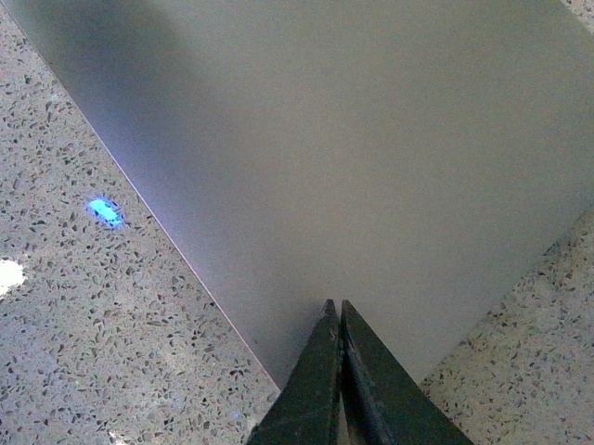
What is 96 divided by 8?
12
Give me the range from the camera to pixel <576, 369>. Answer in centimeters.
15.5
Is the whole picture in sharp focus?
No, the smooth grey area looks blurry
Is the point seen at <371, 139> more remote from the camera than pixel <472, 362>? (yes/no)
no
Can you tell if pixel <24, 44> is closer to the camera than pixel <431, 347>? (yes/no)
no
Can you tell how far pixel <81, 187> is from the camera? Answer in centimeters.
15.5
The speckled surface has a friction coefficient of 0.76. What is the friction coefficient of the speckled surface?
0.76
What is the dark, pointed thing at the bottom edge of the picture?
It looks like the tips of the gripper's fingers.
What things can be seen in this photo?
A plain grey sheet or panel, a speckled surface, dark gripper tips
